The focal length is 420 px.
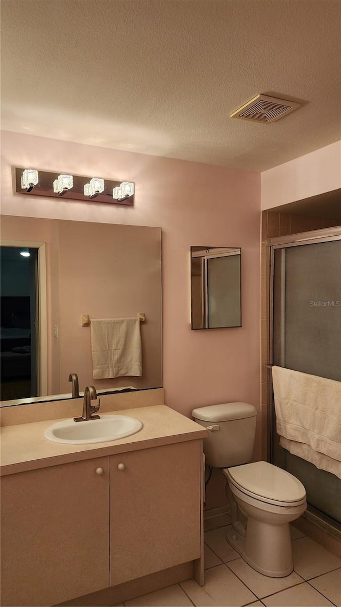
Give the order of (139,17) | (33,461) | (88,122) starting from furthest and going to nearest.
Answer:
(88,122) > (33,461) > (139,17)

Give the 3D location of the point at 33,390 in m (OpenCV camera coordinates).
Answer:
(-0.72, 0.45, 2.22)

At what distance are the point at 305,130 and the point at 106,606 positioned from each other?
2.53 metres

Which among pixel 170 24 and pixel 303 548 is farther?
pixel 303 548

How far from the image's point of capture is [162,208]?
8.54ft

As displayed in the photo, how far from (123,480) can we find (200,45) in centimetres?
179

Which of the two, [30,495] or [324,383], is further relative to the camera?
[324,383]

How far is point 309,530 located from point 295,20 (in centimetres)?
268

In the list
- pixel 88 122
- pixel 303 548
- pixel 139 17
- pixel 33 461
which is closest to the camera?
pixel 139 17

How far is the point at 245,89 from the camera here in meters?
1.79

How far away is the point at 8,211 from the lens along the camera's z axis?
2.16 metres

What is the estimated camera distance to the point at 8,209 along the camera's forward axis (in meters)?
2.16

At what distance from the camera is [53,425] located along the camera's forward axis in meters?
2.14

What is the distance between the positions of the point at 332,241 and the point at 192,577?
1.97 metres

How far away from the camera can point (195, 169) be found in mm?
2695

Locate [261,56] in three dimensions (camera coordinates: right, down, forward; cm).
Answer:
(33, -90, 155)

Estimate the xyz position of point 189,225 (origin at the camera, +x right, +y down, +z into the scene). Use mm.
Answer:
(120, -497, 2695)

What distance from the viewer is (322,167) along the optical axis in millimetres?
2449

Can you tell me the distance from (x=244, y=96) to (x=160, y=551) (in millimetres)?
2122

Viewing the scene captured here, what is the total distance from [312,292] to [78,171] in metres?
1.55

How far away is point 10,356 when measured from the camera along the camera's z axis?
2.14 metres

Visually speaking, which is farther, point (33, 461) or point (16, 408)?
point (16, 408)

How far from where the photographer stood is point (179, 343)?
2.69 m
